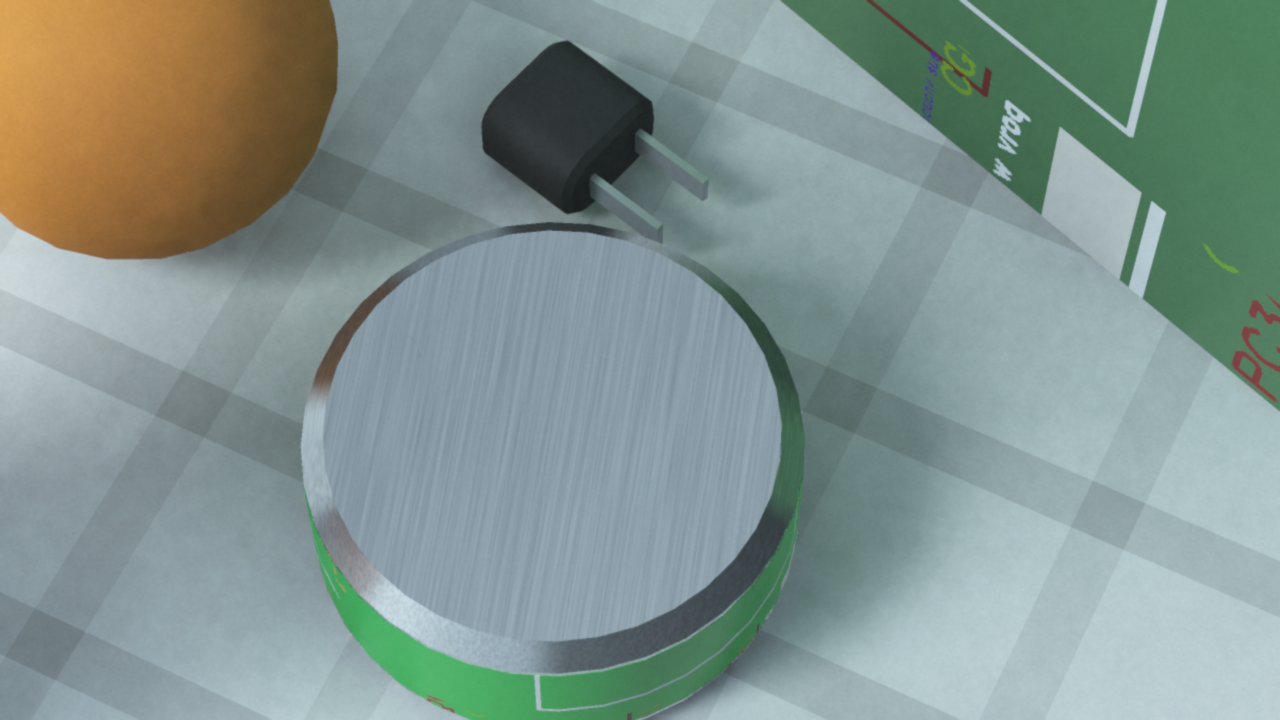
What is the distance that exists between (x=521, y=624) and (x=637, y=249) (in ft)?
0.239

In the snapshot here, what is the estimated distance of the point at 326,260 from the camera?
634 millimetres

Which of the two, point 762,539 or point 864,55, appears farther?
point 864,55

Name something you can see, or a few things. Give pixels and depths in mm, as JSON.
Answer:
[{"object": "charger", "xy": [579, 136], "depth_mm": 626}]

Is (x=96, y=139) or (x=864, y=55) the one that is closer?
(x=96, y=139)

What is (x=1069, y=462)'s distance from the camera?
0.615 metres

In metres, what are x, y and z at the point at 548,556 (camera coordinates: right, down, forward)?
(-0.015, 0.032, 0.568)

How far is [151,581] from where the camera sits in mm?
604

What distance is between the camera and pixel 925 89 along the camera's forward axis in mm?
639

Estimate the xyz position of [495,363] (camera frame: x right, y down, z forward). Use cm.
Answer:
(-2.4, 0.1, 58.5)

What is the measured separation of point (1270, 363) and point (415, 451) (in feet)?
0.503

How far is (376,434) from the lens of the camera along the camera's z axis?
0.578 meters

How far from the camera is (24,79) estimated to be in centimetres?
58.2

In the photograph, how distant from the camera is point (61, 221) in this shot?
1.959ft

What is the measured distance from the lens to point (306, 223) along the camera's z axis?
2.092 feet

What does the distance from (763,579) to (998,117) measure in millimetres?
104

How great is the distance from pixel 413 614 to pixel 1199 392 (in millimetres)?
153

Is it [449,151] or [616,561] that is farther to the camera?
[449,151]
